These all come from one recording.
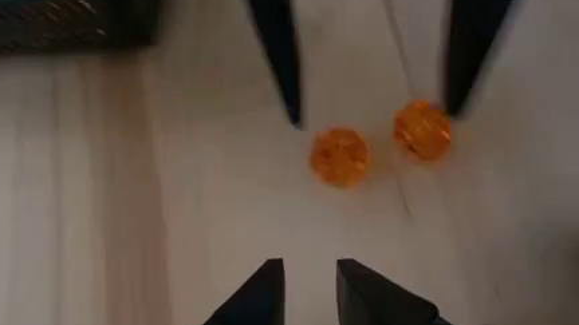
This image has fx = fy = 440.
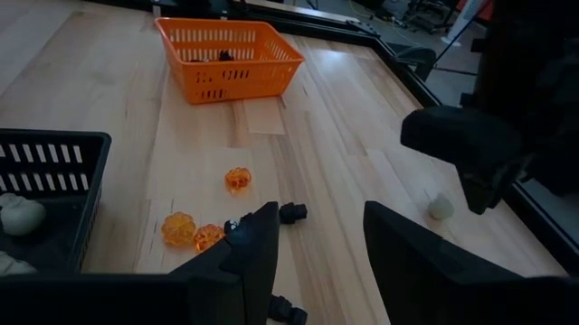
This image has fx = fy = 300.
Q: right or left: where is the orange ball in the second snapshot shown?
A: left
